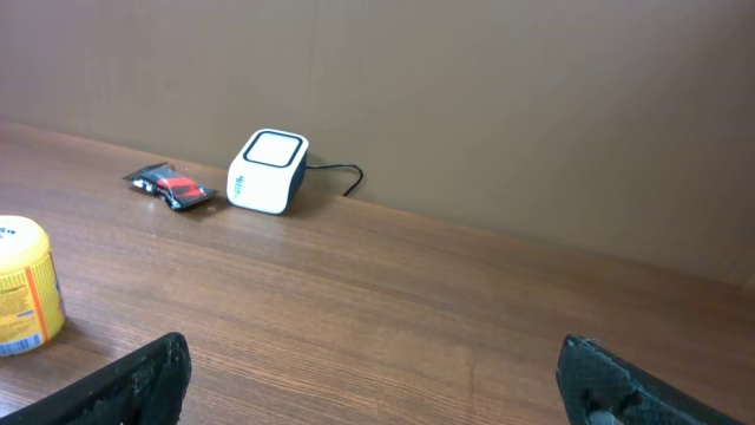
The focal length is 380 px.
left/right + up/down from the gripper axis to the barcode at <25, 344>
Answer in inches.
Left 10.1 inches, then down 5.2 inches

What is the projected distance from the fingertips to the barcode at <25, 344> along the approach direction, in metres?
About 0.139 metres

